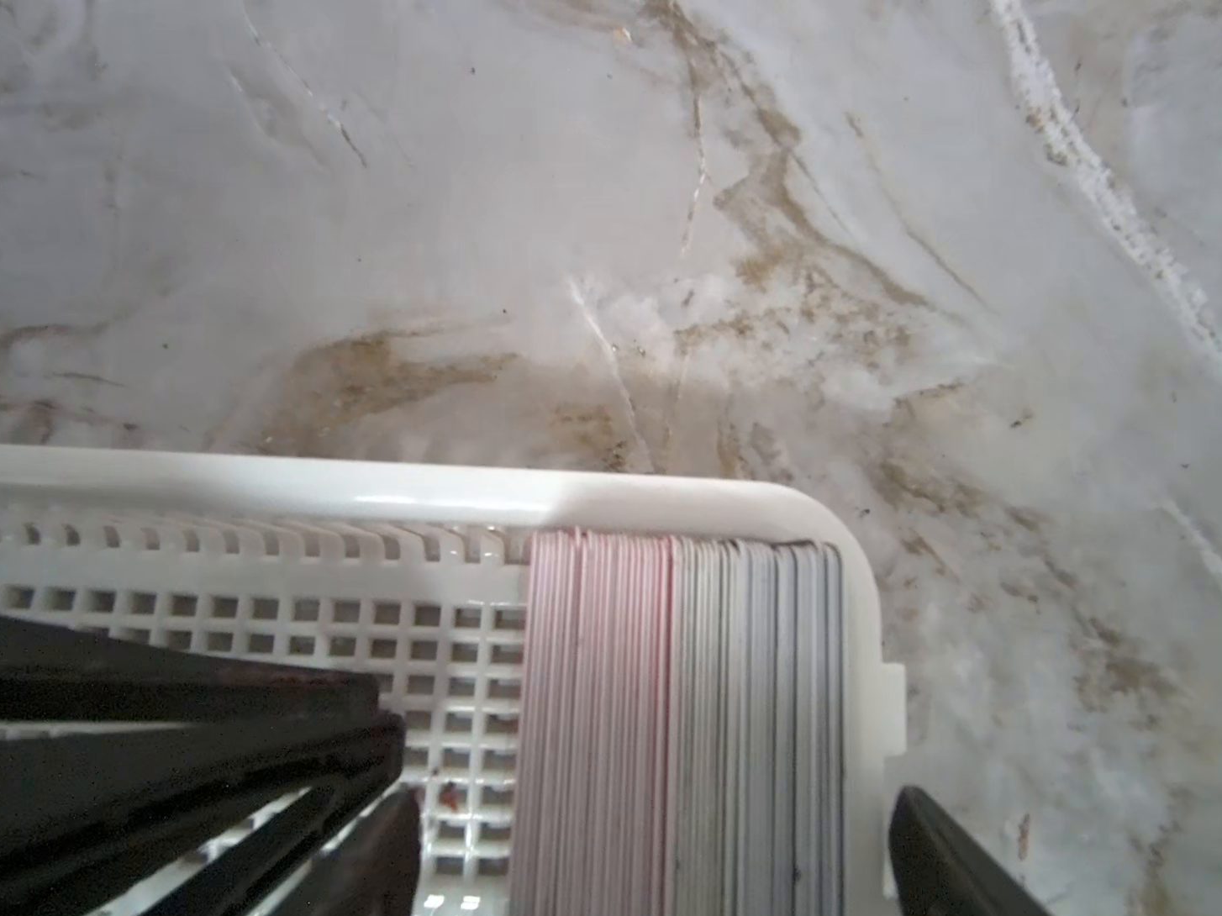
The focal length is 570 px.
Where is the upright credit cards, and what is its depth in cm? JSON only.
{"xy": [601, 741], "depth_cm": 7.9}
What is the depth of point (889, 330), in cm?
14.5
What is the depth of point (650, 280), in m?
0.146
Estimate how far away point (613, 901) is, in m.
0.076
